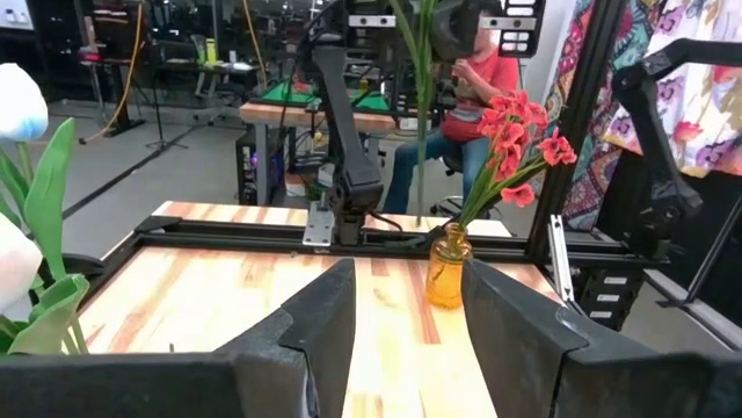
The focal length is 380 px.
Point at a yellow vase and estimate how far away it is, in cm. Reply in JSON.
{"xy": [452, 247], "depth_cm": 55.6}
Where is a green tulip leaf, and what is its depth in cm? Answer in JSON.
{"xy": [12, 178], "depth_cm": 23.0}
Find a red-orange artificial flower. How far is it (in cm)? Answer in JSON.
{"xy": [518, 195], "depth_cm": 44.7}
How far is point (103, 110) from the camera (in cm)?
411.8
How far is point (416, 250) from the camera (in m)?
0.694
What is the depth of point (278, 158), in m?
2.374
